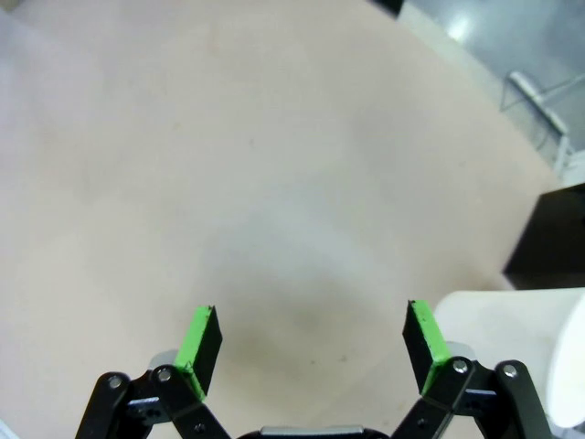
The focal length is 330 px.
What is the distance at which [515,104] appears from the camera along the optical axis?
1374 millimetres

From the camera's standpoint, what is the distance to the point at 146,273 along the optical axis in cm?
24.8

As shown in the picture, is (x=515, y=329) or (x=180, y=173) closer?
(x=515, y=329)

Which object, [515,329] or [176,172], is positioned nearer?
[515,329]

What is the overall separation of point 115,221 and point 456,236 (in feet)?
0.988

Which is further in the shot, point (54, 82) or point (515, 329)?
point (54, 82)

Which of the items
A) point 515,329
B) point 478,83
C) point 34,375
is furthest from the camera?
point 478,83

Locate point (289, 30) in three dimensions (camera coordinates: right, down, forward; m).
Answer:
(-0.003, -0.188, 0.281)

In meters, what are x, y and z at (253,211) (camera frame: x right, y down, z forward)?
(-0.031, -0.012, 0.263)

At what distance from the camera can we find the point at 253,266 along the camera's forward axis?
0.260 meters

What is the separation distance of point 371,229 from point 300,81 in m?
0.144

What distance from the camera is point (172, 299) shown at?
0.249m

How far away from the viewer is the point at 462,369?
0.297 ft

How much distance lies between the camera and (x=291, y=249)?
10.41 inches

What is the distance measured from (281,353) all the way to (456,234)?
18.9cm

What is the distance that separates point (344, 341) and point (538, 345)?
15.9cm

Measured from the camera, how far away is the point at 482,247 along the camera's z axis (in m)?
0.288

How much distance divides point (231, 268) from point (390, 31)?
0.283 meters

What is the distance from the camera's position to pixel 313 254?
26.6 cm

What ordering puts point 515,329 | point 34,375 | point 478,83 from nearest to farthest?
point 515,329, point 34,375, point 478,83

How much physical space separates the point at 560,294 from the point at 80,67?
0.429m

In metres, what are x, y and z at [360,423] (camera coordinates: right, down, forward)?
(0.061, 0.177, 0.259)

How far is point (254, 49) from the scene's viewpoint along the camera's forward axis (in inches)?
10.82
